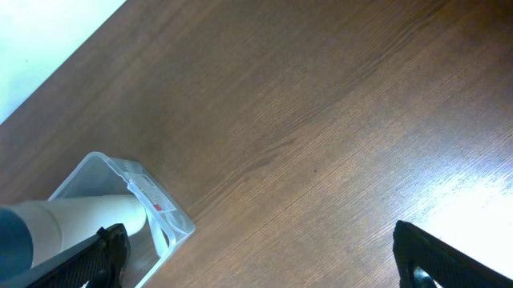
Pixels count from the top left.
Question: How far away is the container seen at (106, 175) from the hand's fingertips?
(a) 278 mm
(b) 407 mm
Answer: (b) 407 mm

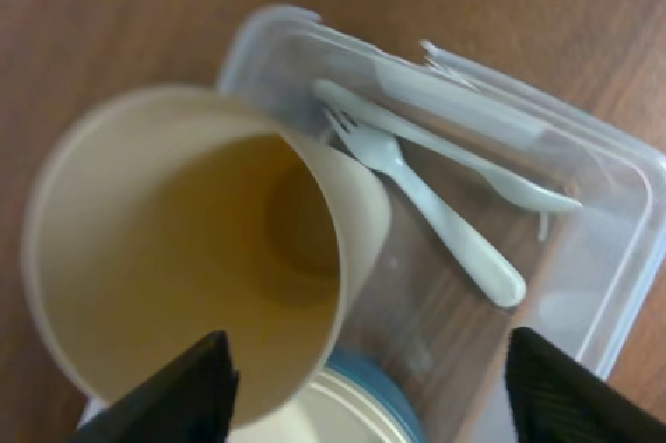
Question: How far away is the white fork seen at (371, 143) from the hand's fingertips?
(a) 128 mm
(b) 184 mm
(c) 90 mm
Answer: (b) 184 mm

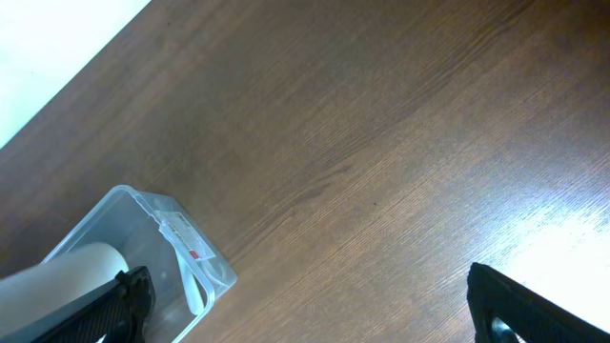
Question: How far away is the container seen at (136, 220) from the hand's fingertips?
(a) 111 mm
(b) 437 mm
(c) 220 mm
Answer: (b) 437 mm

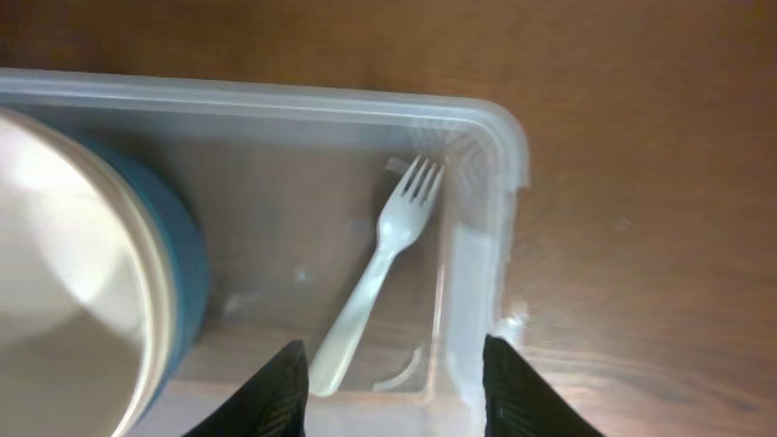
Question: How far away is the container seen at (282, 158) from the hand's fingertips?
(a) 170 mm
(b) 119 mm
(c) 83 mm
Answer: (a) 170 mm

